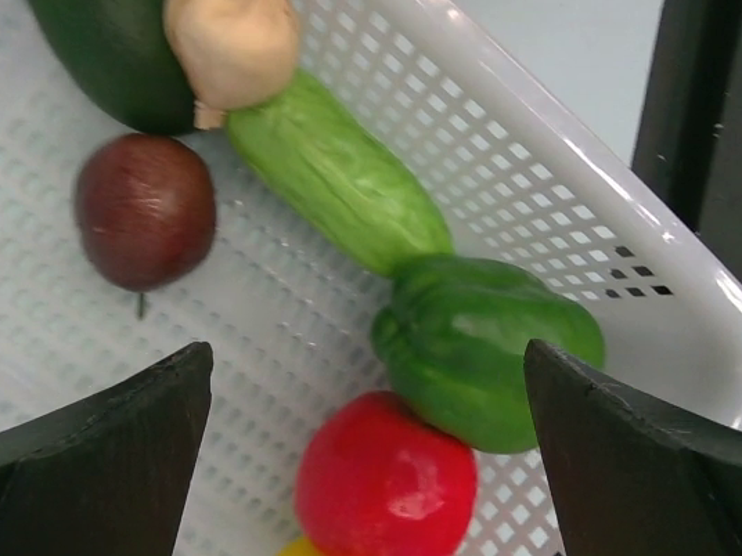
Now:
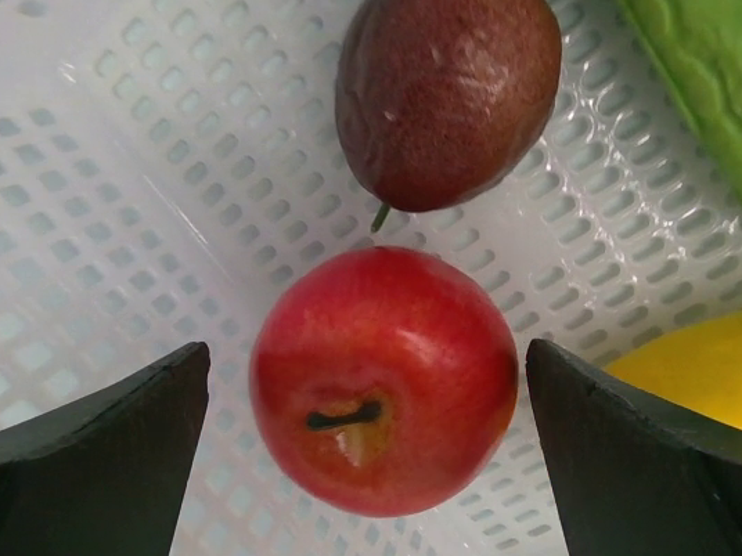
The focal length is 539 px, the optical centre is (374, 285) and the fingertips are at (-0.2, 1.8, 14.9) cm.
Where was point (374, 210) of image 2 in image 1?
[129, 304]
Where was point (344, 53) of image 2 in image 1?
[71, 204]
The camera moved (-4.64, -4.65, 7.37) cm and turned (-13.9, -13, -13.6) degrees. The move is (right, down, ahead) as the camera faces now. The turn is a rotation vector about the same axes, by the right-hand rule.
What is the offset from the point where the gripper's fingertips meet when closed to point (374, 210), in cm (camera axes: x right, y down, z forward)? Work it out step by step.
In image 1: (129, 304)
Lens distortion: small
Without the rotation = (129, 304) rotated by (13.9, 13, 13.6) degrees = (277, 133)
Parallax in x = 277 − 374 = -97 px
Pixels from centre = 277 − 374 = -97 px
Depth = (focal length × move right − pixels from centre × move ahead) / parallax = (539 × (-4.64) − (-97) × 7.37) / (-97) = (-2500.96 − (-714.89)) / (-97) = -1786.07 / (-97) = 18.4 cm
Right of the camera = (x − centre x) × depth / focal length = (374 − 374) × 18.4 / 539 = 0.0 cm
Down from the camera = (y − centre y) × depth / focal length = (210 − 285) × 18.4 / 539 = -2.6 cm
Offset = (right, down, depth) − fingertips = (0.0, -2.6, 18.4) − (-0.2, 1.8, 14.9) = (0.2, -4.4, 3.5) cm
Between the fingers? no
